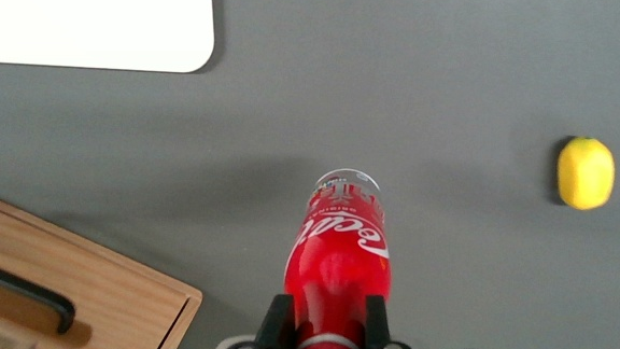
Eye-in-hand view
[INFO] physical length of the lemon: 7.7 cm
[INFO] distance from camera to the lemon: 42.4 cm
